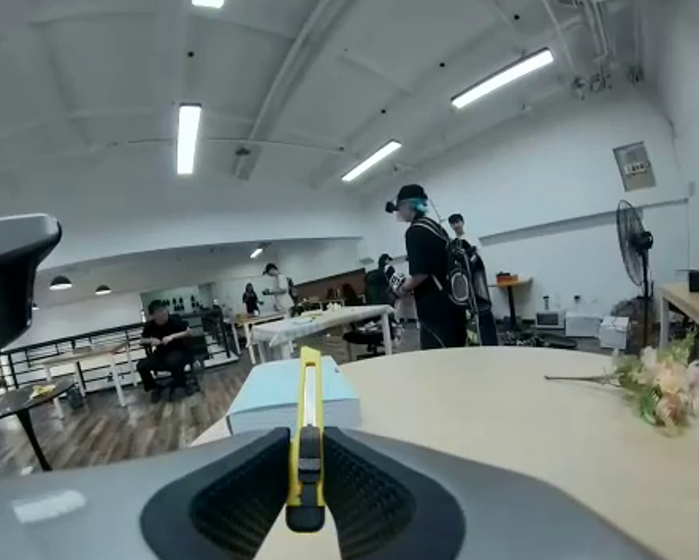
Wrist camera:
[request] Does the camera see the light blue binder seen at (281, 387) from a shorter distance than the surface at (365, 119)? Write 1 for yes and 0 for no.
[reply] 1
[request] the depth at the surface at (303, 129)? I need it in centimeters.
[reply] 353.4 cm, roughly.
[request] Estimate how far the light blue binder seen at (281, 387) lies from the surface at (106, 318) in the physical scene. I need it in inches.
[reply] Estimated: 307.7 in.
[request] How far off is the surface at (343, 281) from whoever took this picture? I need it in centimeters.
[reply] The surface at (343, 281) sits about 663.7 cm away.
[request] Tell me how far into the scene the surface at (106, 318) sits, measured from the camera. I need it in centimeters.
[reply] I'd estimate 457.3 cm.
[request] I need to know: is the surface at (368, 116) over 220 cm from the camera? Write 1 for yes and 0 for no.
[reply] 1
